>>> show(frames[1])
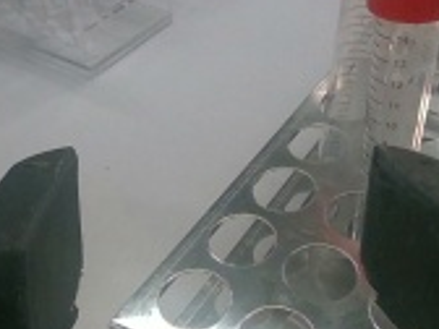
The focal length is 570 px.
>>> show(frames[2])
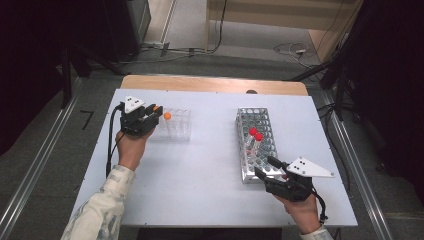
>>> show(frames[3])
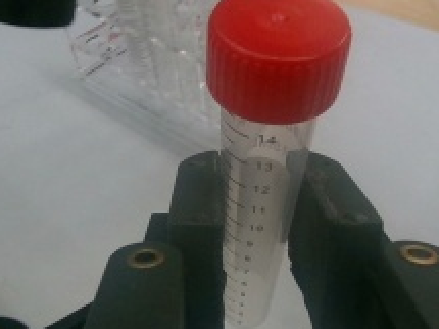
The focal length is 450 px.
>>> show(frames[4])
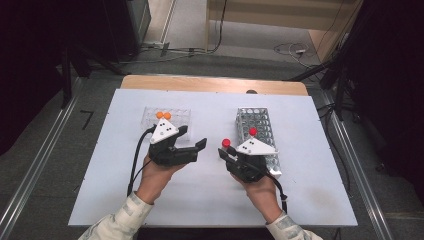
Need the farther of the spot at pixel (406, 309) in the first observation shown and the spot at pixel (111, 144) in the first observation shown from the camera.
The spot at pixel (111, 144) in the first observation shown, by depth.
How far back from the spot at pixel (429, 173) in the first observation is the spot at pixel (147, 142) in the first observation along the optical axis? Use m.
The spot at pixel (147, 142) in the first observation is farther by 0.21 m.
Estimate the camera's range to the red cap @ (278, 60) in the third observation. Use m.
It's roughly 0.05 m from the lens.
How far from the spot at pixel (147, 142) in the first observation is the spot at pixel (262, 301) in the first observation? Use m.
About 0.18 m apart.
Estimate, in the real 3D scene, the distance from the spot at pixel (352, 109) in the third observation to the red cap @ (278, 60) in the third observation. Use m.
They're about 0.28 m apart.
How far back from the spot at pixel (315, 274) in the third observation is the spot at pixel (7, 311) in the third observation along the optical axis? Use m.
That's about 0.14 m.
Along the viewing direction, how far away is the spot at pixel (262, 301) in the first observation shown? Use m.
That's 0.14 m.
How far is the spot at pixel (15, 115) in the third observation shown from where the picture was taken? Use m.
That's 0.34 m.
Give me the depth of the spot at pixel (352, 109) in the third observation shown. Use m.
That's 0.32 m.
